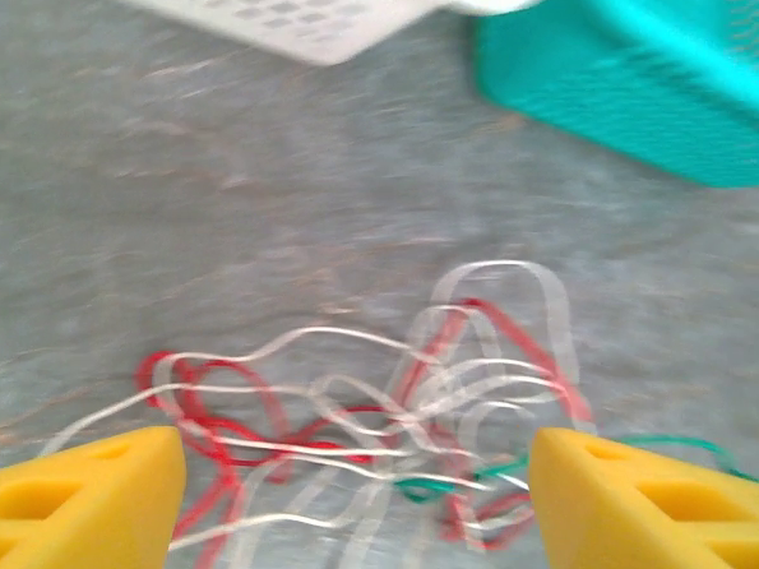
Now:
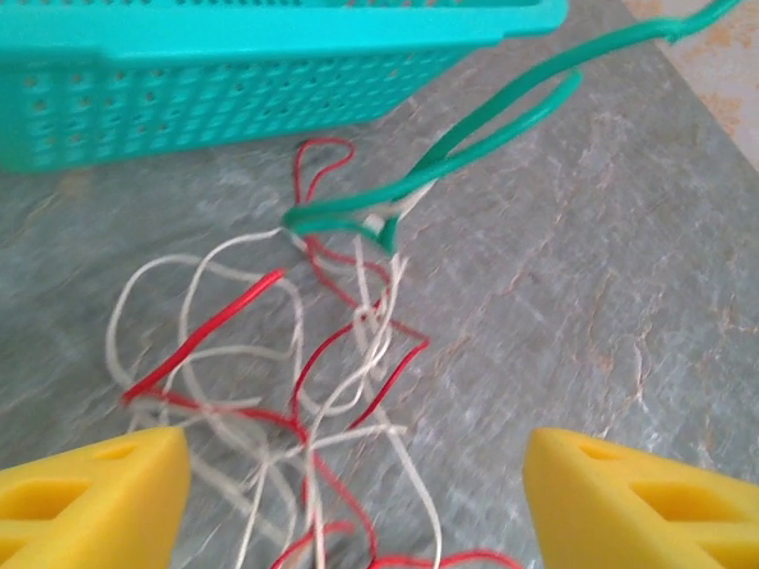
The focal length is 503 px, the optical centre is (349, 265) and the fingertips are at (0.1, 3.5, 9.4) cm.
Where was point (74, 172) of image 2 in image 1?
[514, 115]
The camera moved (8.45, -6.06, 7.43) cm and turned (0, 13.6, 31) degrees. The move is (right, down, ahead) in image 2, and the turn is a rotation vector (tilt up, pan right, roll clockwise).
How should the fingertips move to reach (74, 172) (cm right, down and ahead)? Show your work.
Same point in image 1: (514, 115)
Lens distortion: small
With the camera's turn undone = (514, 115) rotated by (0, -13.6, -31) degrees = (298, 88)
Disparity in x = 298 − 74 = 224 px
Pixels from centre = 298 − 349 = -51 px
Depth = (focal length × move right − pixels from centre × move ahead) ÷ disparity = (503 × 8.45 − (-51) × 7.43) ÷ 224 = (4250.35 − (-378.93)) ÷ 224 = 4629.28 ÷ 224 = 20.7 cm
Right of the camera = (x − centre x) × depth ÷ focal length = (74 − 349) × 20.7 ÷ 503 = -11.3 cm
Down from the camera = (y − centre y) × depth ÷ focal length = (172 − 265) × 20.7 ÷ 503 = -3.8 cm
From the fingertips = (right, down, depth) − fingertips = (-11.3, -3.8, 20.7) − (0.1, 3.5, 9.4) = (-11.4, -7.3, 11.3) cm
Between the fingers? no
